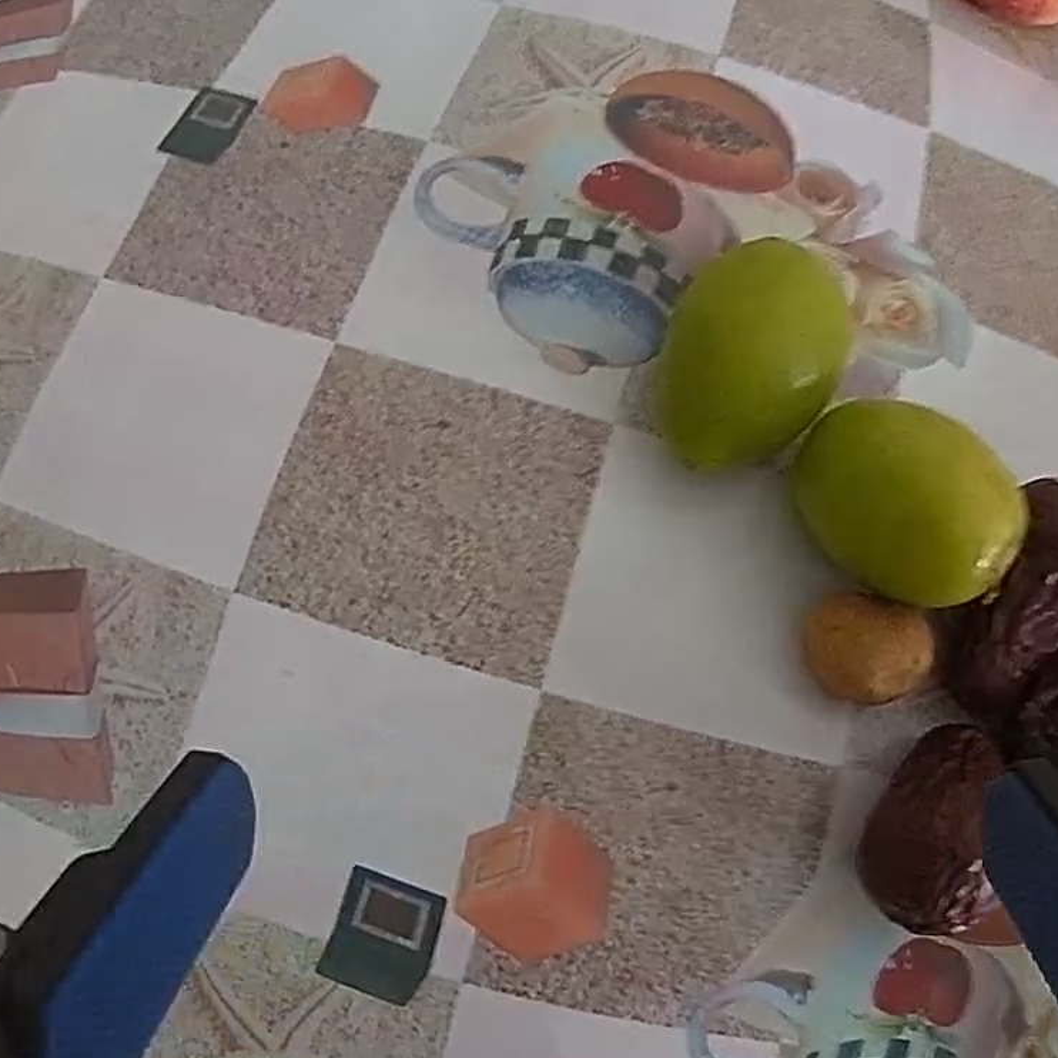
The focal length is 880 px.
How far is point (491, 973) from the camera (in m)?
0.15
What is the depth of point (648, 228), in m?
0.21
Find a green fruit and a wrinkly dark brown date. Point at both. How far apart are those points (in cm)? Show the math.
Green fruit: pixel (899, 492), depth ≈ 16.4 cm
Wrinkly dark brown date: pixel (994, 640), depth ≈ 17.4 cm
Difference across the image ≈ 4.1 cm
Depth difference = 17.4 - 16.4 = 1.0 cm
Straight-line distance = √(difference across the image² + depth difference²) = √(4.1² + 1.0²) = 4.2 cm
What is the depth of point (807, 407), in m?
0.18
